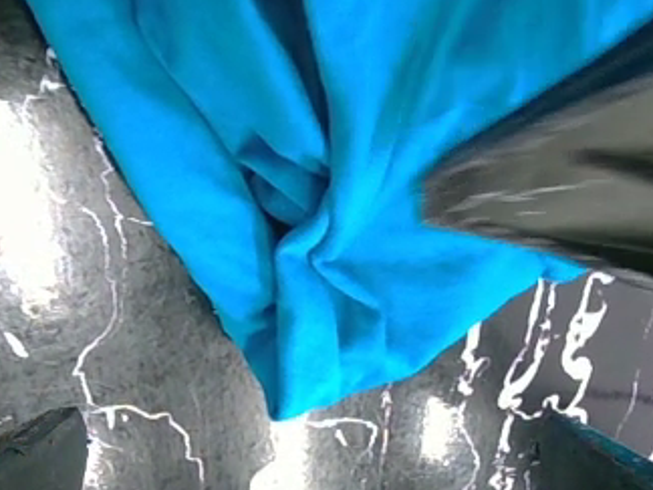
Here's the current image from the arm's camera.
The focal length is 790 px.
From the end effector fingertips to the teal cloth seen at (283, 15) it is 8.6cm.
